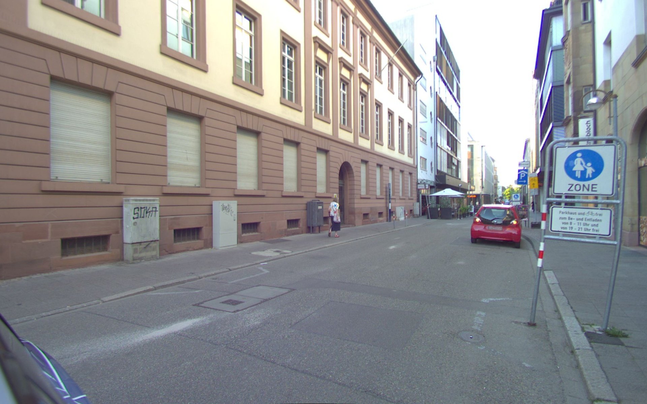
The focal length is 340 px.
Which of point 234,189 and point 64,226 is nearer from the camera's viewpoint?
point 64,226

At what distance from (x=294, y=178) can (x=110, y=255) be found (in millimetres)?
8326

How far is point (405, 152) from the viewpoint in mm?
29608

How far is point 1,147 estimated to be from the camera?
628 centimetres

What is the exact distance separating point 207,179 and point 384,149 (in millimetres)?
16938

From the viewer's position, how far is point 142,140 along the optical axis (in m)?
8.64

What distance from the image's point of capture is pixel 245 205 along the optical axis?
39.2ft

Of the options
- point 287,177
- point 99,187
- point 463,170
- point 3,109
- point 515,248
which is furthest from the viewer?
point 463,170

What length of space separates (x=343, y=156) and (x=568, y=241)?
10867 millimetres

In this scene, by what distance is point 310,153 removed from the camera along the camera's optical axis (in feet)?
51.6

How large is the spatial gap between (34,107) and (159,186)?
309cm

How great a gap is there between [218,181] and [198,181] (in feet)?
2.13

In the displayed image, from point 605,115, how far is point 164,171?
51.5ft

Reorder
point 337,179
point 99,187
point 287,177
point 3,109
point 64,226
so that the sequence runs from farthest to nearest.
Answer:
point 337,179
point 287,177
point 99,187
point 64,226
point 3,109

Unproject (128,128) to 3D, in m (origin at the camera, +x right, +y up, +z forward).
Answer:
(-4.71, 1.74, 8.35)

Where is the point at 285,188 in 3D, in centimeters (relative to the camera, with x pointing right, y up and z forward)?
(-143, 52, 1437)

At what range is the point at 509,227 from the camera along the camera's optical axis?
11.6 metres

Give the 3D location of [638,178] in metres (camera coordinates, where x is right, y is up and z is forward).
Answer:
(3.51, 0.24, 3.68)

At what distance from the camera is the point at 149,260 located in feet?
27.4

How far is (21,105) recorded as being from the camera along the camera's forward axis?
651 centimetres

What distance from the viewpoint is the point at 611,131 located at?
12.0 metres

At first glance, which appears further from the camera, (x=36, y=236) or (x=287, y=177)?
(x=287, y=177)
